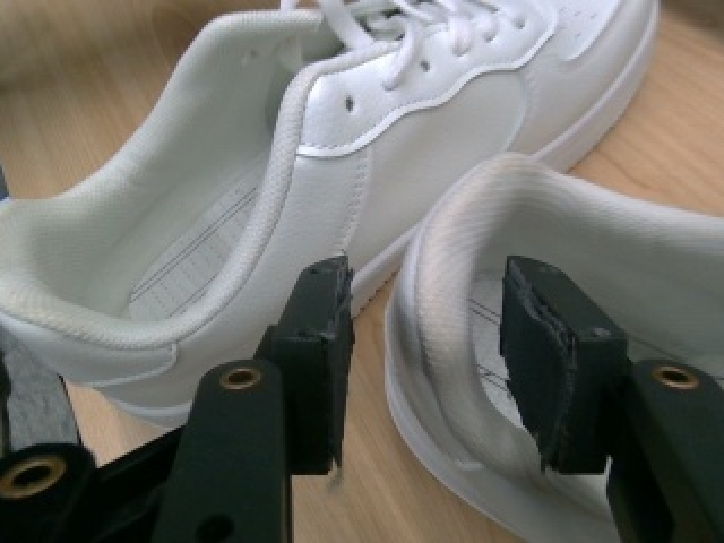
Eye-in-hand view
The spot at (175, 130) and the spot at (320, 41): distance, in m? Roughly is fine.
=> 0.06 meters.
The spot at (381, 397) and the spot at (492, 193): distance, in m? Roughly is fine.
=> 0.11 meters.
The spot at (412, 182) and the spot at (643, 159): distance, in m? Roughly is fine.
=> 0.12 meters.
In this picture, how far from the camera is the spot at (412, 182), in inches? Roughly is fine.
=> 6 inches.
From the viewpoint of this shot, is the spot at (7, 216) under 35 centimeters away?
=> Yes.
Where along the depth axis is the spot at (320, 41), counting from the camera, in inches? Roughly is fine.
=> 6 inches.
